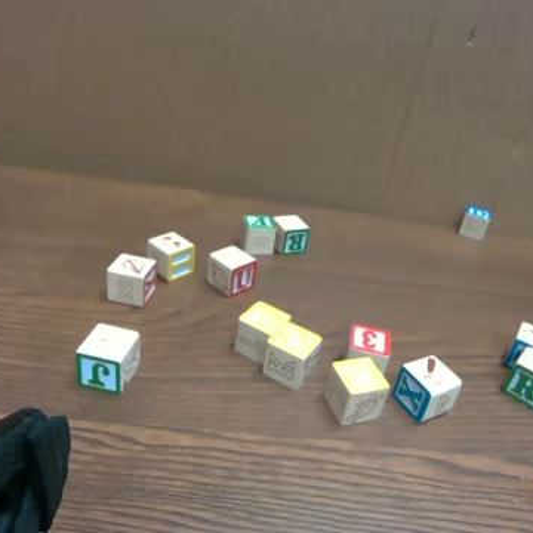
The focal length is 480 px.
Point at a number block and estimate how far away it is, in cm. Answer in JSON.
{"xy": [107, 353], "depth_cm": 30.0}
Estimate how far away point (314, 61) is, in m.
0.549
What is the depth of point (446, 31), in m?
0.529
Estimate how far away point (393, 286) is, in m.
0.483
